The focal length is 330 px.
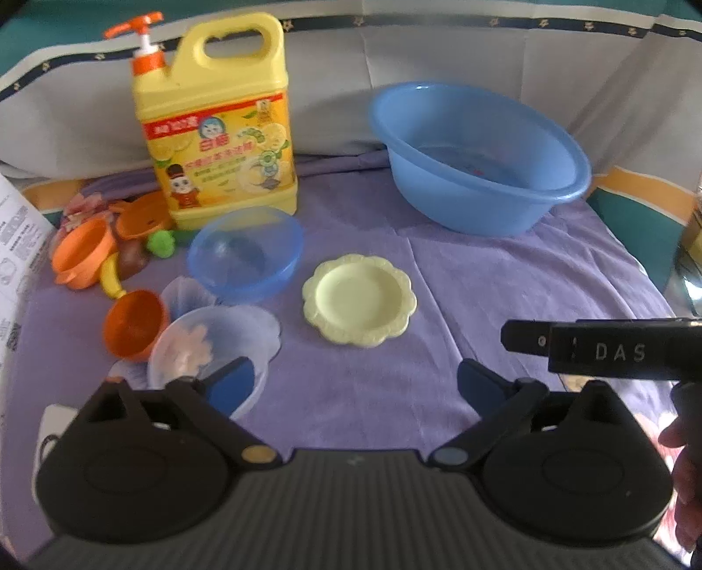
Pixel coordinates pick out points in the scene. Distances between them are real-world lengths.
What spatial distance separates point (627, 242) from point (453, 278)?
1.295 ft

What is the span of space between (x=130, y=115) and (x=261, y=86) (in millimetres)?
223

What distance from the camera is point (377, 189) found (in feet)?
1.297

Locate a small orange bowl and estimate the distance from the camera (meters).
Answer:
[134, 323], 0.240 meters

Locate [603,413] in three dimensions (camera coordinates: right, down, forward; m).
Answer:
(0.073, 0.039, 0.068)

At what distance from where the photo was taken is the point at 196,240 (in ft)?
0.896

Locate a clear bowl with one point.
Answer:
[209, 351]

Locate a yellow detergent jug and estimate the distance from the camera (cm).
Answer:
(214, 117), 24.5 cm

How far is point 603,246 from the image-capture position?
1.117 ft

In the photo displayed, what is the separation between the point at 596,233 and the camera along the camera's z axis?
0.355 metres

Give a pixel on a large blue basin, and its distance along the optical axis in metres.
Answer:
[478, 154], 0.447 metres

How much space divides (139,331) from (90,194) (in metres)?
0.297

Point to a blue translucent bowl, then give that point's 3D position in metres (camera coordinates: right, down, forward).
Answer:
(245, 255), at (-0.110, -0.025, 0.322)

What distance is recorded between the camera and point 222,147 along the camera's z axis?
27.0 cm

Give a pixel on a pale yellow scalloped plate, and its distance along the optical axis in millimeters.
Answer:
[359,299], 285 millimeters

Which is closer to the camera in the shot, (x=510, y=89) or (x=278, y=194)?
(x=278, y=194)

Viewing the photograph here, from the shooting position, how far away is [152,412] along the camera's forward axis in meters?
0.077

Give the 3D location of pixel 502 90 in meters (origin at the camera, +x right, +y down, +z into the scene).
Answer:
(0.228, -0.289, 0.398)

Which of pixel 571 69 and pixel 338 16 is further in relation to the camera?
pixel 571 69

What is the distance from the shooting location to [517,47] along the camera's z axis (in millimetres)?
335

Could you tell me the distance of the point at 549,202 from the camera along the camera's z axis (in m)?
0.250

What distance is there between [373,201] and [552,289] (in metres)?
0.227

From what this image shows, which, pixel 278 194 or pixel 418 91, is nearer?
pixel 278 194
